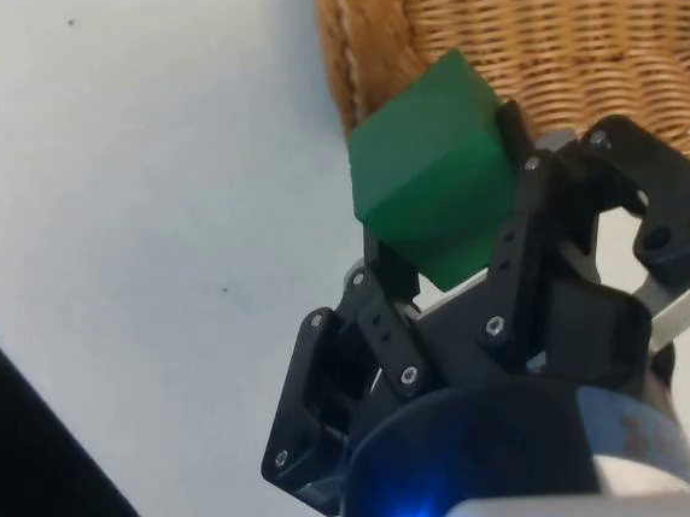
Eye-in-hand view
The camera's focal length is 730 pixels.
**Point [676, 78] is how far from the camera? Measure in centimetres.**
34.3 cm

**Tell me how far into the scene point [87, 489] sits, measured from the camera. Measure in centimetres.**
71.0 cm

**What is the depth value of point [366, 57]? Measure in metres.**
0.313 m

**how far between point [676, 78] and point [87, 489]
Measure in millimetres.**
624 mm

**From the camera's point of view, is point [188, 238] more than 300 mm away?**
yes

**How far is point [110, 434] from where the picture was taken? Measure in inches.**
23.1 in

